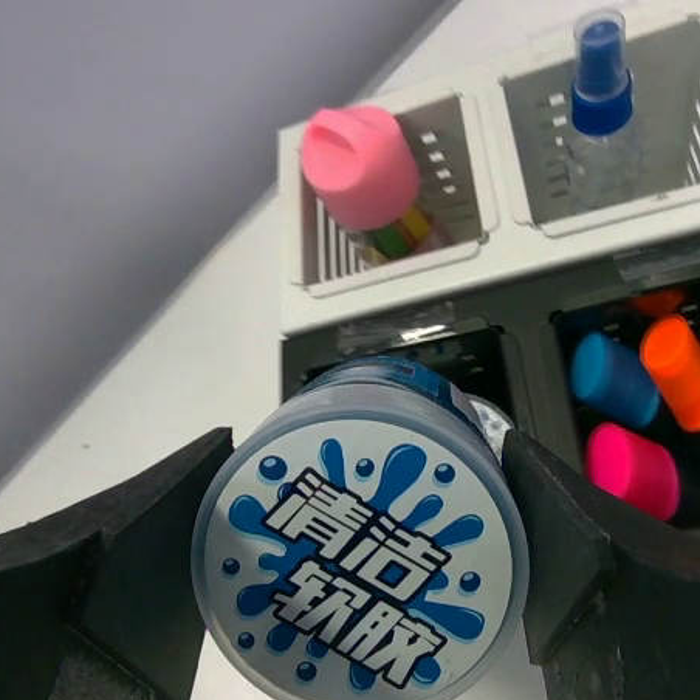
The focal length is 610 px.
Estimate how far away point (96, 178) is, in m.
0.398
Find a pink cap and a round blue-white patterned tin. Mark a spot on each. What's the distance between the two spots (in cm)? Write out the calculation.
Pink cap: pixel (358, 163), depth: about 22.6 cm
Round blue-white patterned tin: pixel (363, 561), depth: about 10.8 cm
Offset in the image plane: about 11.1 cm
Depth offset = 22.6 - 10.8 = 11.8 cm
Total distance = sqrt(offset in the image plane^2 + depth offset^2) = sqrt(11.1^2 + 11.8^2) = 16.2 cm
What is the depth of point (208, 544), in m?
0.110
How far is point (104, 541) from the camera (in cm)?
8.1
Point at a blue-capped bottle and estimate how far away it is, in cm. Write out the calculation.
Position in the image: (603, 143)
Opposite edges: (572, 111), (632, 111)
Apparent span = 632 - 572 = 60 px
Actual span: about 2.3 cm
Distance from the camera = focal length * actual span / apparent span = 610 * 2.3 / 60 = 23.4 cm
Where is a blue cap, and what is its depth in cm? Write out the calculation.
Position in the image: (610, 380)
Opposite edges: (573, 357), (659, 404)
Apparent span = sqrt((659 - 573)^2 + (404 - 357)^2) = 98 px
Actual span: about 3.6 cm
Distance from the camera = focal length * actual span / apparent span = 610 * 3.6 / 98 = 22.4 cm
